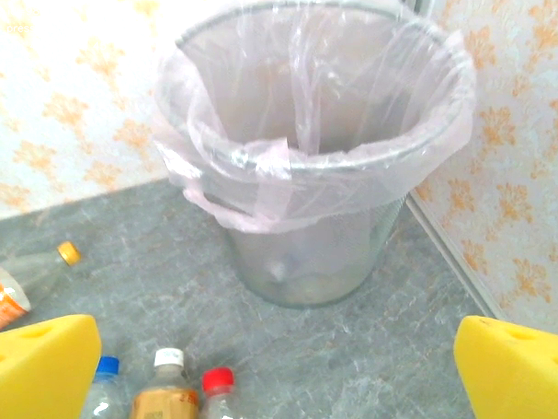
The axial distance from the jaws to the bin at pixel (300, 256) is 8.6 inches.
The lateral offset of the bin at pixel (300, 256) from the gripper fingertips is 0.9 inches to the right.
